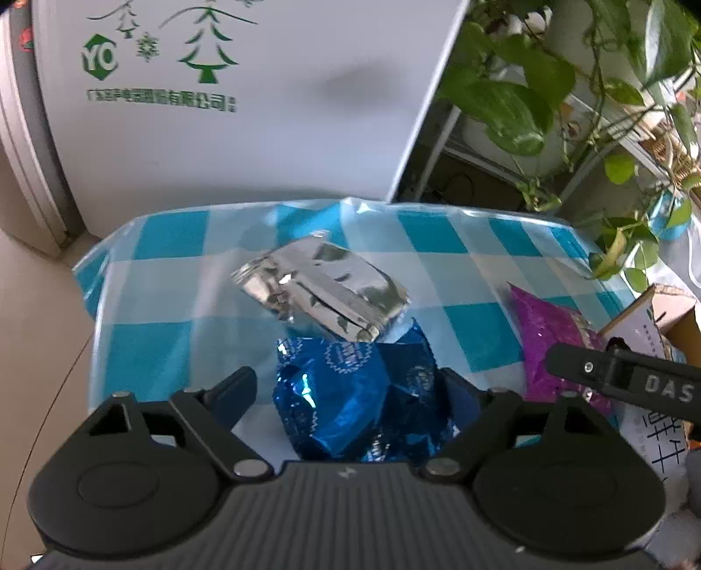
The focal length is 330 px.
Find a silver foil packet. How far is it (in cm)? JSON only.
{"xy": [312, 278], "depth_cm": 17.9}
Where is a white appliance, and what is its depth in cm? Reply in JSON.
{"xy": [174, 103], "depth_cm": 24.1}
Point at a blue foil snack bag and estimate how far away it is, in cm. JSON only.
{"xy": [346, 400], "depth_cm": 9.8}
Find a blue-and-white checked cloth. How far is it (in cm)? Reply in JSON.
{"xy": [174, 325], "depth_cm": 17.2}
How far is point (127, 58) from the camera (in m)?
0.200
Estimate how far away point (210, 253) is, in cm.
21.2
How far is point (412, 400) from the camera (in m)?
0.103
